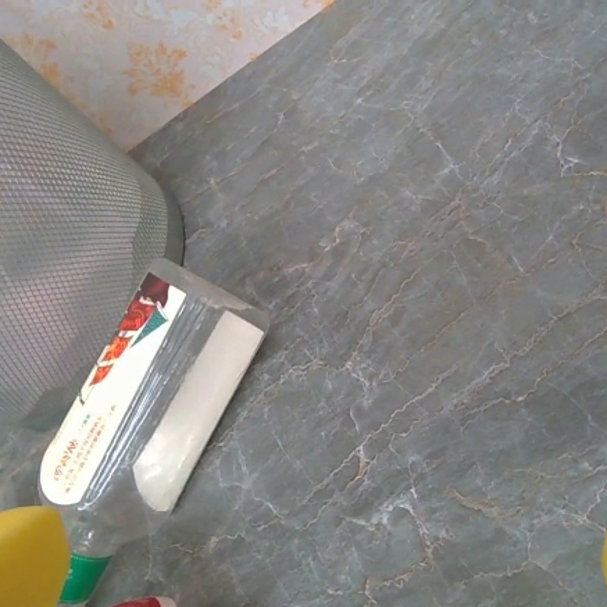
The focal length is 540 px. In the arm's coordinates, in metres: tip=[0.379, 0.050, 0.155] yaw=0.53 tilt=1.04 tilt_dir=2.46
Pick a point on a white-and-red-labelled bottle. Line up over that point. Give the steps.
White-and-red-labelled bottle: at (147, 403)
Where the gripper would land: (531, 573)
Error right in the image ≈ -0.151 m
Error up in the image ≈ 0.075 m
Image right, in the arm's axes = (cos(yaw), sin(yaw)) = (cos(0.53), sin(0.53)) = (0.863, 0.506)
Image up, in the arm's axes = (-sin(yaw), cos(yaw)) = (-0.506, 0.863)
Move = error right × image right + error up × image up = -0.151 × (0.863, 0.506) + 0.075 × (-0.506, 0.863) = (-0.168, -0.012) m
New position = tip + move = (0.379, 0.050) + (-0.168, -0.012) = (0.211, 0.038) m
Distance to move = √((-0.168)² + (-0.012)²) = 0.168 m
Lined up before the move (within 0.02 m)? 0.168 ≥ 0.02, so no
